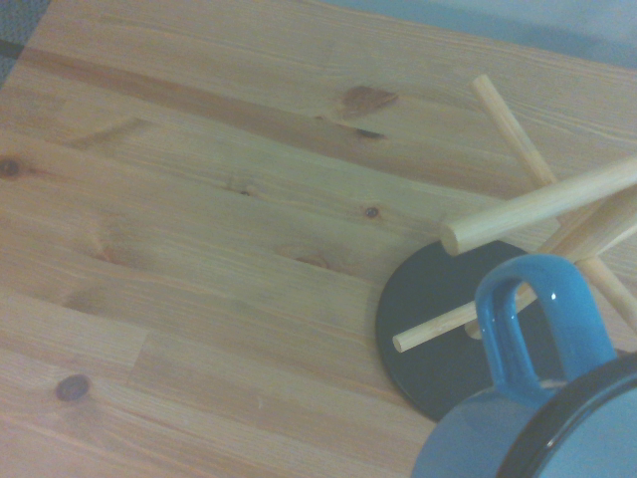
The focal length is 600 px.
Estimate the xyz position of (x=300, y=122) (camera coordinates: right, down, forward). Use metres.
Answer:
(-0.014, -0.114, 0.558)

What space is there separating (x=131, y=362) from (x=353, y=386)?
0.578 ft

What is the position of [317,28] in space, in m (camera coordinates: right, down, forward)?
(0.001, -0.215, 0.596)

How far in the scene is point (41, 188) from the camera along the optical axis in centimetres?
53.9

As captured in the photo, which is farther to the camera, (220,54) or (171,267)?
(220,54)

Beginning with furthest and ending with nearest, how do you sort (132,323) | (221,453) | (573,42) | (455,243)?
(573,42) → (132,323) → (221,453) → (455,243)

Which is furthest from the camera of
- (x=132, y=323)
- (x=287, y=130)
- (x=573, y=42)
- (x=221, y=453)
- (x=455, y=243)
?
(x=573, y=42)

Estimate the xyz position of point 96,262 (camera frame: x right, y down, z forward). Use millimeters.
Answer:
(-185, 14, 512)

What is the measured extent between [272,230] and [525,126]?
24.9 cm

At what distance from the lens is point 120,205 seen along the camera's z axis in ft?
1.742

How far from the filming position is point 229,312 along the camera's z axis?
49.3 centimetres

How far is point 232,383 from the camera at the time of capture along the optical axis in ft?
1.547

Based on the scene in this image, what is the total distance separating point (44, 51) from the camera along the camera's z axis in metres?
0.596

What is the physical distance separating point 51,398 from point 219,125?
10.70 inches

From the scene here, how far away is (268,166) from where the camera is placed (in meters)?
0.542

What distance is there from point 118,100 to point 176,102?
0.179ft

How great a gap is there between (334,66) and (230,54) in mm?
102

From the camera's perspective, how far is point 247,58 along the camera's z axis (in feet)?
1.921

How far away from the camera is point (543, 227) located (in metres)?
0.515

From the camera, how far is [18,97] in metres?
0.576

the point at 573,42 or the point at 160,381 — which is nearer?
the point at 160,381

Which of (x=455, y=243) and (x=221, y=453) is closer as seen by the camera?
(x=455, y=243)

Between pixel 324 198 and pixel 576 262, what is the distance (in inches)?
10.80
